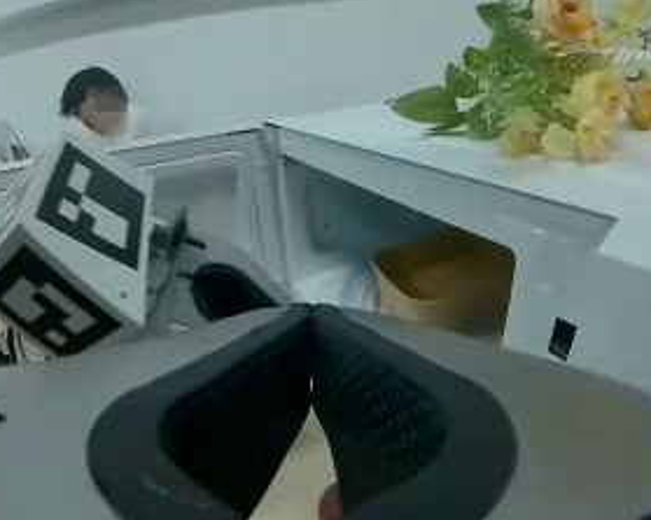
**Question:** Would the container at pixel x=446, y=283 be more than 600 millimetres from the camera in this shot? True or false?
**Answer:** False.

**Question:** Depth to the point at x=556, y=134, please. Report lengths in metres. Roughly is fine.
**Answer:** Roughly 0.16 metres.

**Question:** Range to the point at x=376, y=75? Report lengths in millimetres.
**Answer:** Roughly 1194 millimetres.

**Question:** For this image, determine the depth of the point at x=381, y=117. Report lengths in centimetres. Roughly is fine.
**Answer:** Roughly 34 centimetres.

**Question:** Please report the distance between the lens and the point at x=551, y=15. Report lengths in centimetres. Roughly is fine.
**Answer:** Roughly 14 centimetres.

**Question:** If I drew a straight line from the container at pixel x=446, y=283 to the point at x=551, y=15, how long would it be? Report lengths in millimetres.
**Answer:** Roughly 336 millimetres.

